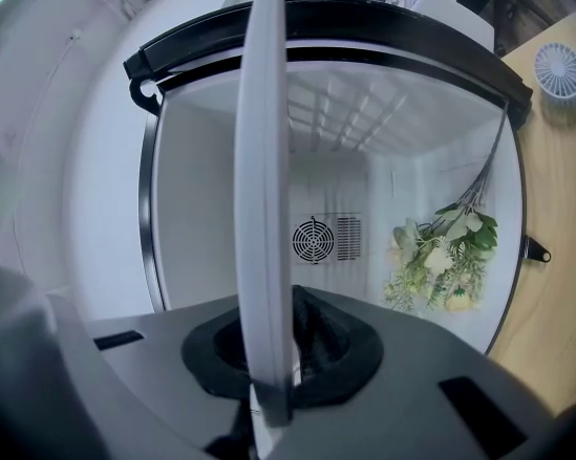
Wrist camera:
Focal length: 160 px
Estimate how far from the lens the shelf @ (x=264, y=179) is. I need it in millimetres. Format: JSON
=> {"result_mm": 59}
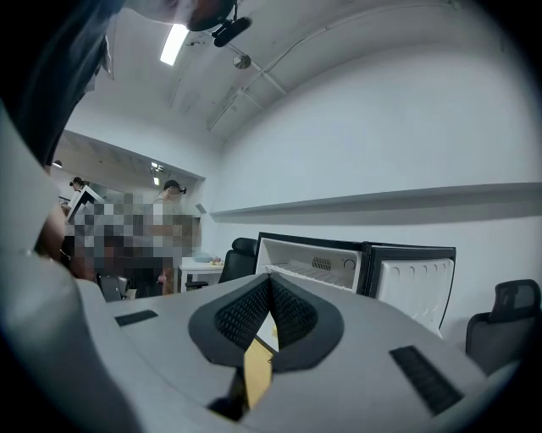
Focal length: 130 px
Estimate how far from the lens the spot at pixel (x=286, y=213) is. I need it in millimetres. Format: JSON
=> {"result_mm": 1142}
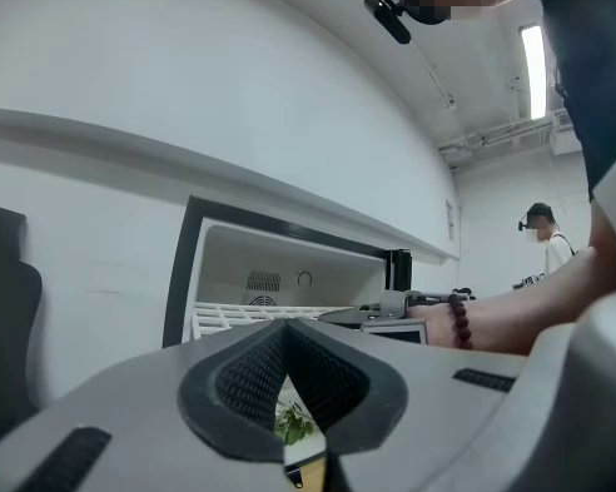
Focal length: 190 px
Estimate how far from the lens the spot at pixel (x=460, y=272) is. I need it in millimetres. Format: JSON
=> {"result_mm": 2874}
